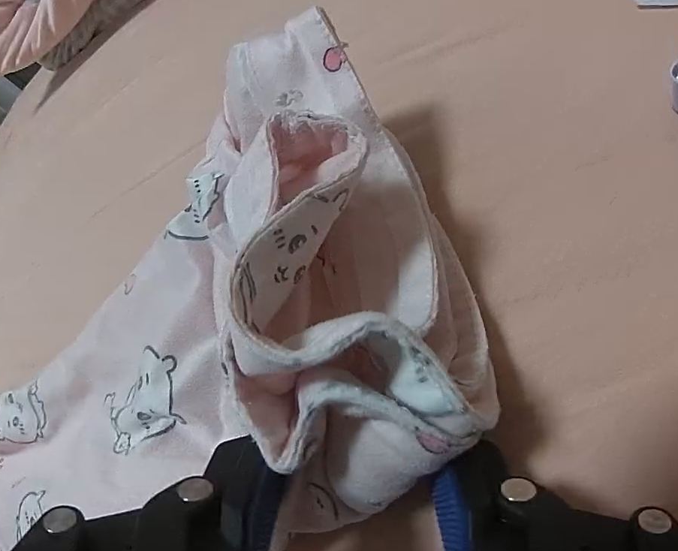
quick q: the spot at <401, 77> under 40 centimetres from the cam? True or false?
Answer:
true
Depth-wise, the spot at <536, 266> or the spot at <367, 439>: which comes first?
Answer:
spot at <367, 439>
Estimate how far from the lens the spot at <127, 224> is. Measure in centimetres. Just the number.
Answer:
27.1
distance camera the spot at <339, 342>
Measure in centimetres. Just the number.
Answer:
8.9
